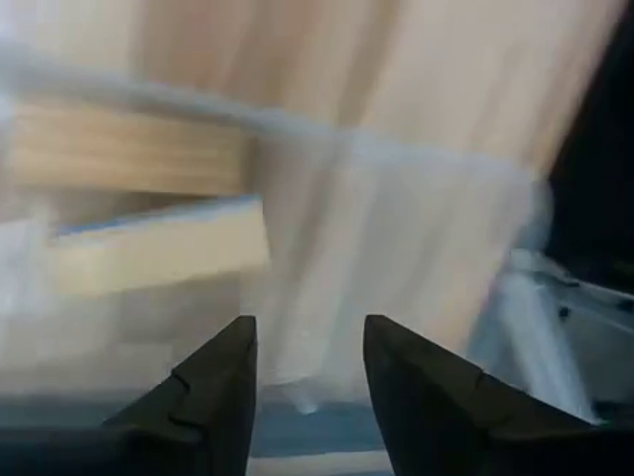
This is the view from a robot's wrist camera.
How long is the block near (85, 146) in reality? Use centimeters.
8.3
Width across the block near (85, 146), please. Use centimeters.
2.7
